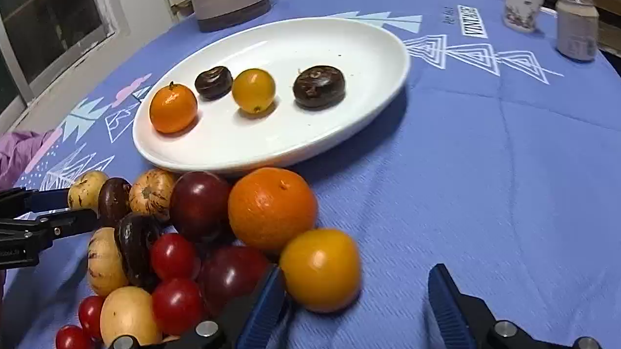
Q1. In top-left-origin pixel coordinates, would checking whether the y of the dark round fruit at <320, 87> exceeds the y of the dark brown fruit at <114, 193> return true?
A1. no

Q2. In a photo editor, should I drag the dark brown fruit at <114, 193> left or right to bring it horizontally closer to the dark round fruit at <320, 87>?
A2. right

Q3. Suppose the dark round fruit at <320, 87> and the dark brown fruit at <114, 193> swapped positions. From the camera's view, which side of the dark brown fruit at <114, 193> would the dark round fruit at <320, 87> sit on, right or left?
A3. left

